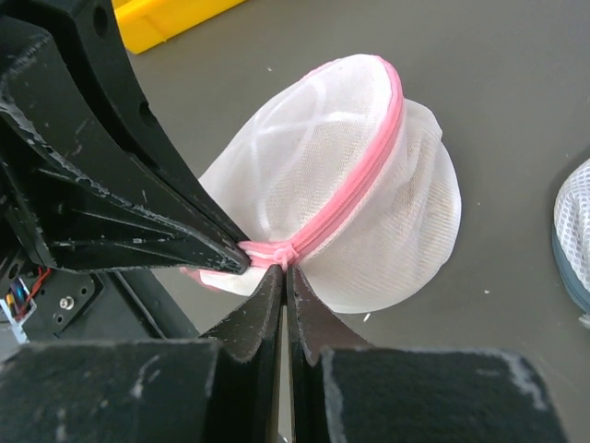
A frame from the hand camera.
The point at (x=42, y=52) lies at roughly 7.8 centimetres from the camera.
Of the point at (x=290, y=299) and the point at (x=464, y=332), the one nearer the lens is the point at (x=290, y=299).
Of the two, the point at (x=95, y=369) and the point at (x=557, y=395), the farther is the point at (x=557, y=395).
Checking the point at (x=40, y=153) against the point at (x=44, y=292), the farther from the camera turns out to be the point at (x=44, y=292).
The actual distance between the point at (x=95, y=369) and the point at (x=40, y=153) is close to 7.9 centimetres.
